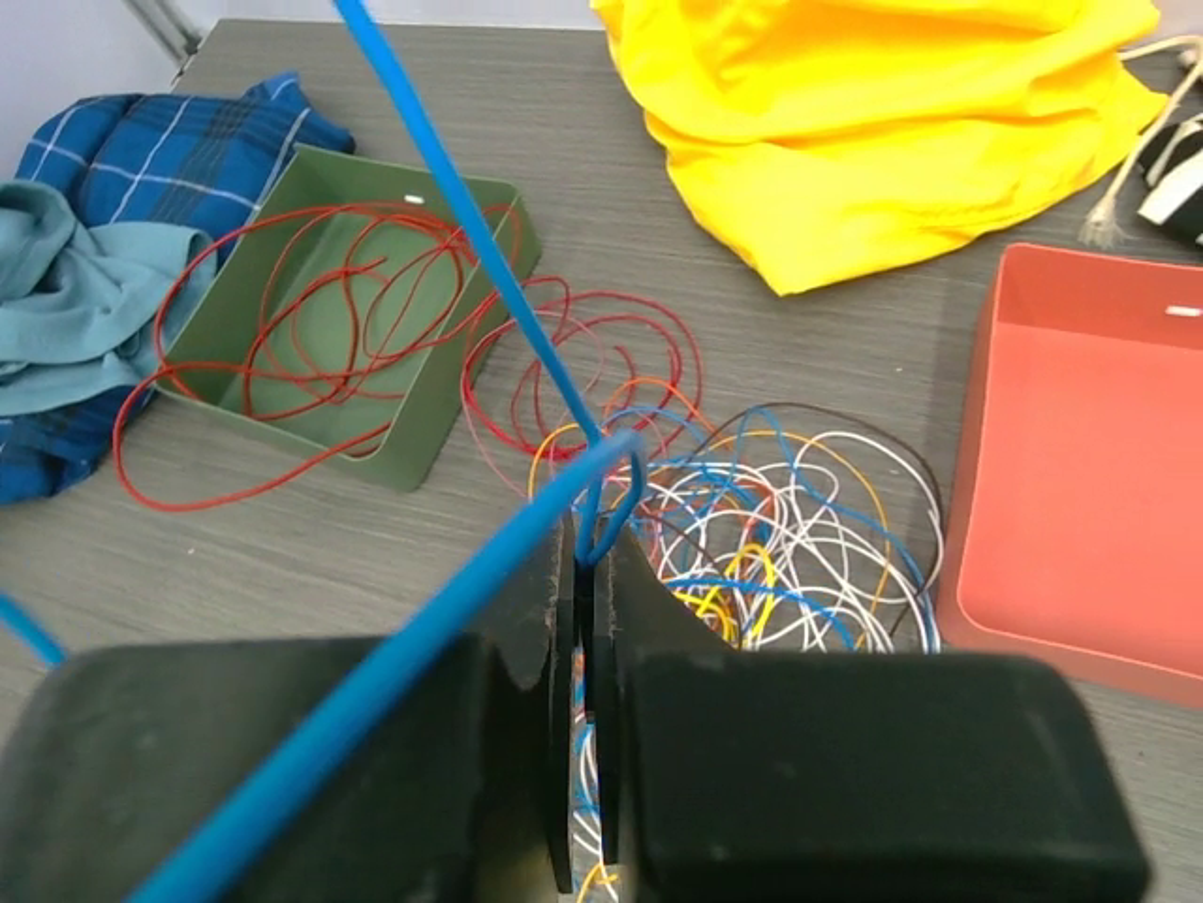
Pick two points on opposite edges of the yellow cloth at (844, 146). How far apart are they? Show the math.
True span ≈ 28.0 cm
Edge pixels: (666, 146), (1130, 146)
Apparent span = 1130 − 666 = 464 px
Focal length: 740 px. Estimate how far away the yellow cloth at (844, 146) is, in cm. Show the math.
Depth = focal length × true span ÷ apparent span = 740 × 28.0 ÷ 464 = 44.7 cm
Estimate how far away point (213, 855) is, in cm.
2.9
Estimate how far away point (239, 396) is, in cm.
51.7
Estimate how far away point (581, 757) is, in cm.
7.6
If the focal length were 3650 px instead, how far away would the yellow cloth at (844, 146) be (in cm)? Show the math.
Depth = focal length × true span ÷ apparent span = 3650 × 28.0 ÷ 464 = 220.3 cm
